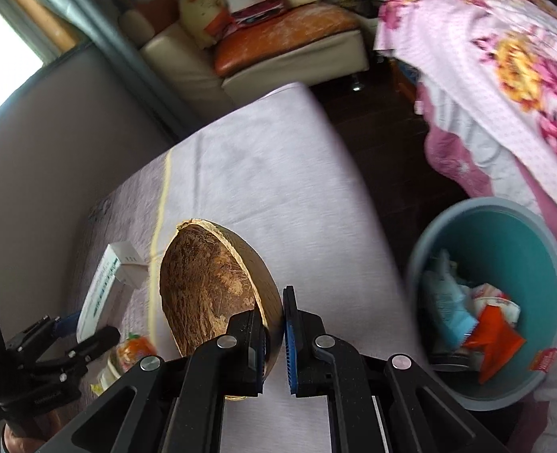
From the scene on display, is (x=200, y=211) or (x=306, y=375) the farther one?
(x=200, y=211)

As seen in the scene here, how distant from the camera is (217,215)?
28.7cm

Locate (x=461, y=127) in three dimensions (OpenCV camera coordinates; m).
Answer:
(0.385, -0.212, 0.383)

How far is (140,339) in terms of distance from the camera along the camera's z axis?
24.1 cm

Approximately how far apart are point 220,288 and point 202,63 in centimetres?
103.2

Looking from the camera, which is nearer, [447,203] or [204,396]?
[204,396]

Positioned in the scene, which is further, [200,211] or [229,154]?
[229,154]

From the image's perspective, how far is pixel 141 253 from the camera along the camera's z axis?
316 millimetres

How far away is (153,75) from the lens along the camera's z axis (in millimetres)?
765

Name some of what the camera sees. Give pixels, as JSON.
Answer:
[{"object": "teal bin", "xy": [519, 255]}]

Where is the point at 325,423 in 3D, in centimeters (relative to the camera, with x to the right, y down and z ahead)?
(3.7, 15.0, 14.2)

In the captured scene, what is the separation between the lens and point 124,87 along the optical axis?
32.62 inches

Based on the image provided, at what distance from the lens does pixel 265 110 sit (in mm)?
356

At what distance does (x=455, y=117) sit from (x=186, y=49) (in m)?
0.982

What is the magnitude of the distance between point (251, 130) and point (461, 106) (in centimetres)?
37.6

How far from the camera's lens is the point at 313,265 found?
21.2 centimetres

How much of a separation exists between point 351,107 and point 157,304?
44.83 inches

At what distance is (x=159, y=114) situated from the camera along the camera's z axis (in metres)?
0.932
